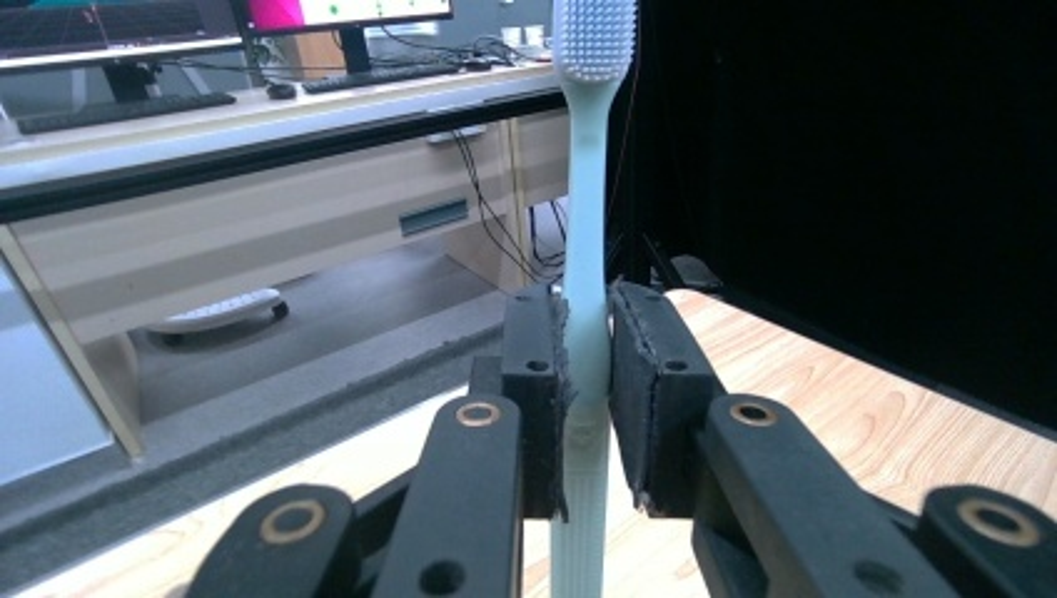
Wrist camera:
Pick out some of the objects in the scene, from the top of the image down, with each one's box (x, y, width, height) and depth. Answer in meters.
1. black keyboard: [302, 62, 159, 33]; 1.636 m
2. white office desk: [0, 65, 568, 388]; 1.222 m
3. black computer mouse: [267, 82, 30, 18]; 1.462 m
4. black keyboard: [17, 92, 220, 43]; 1.391 m

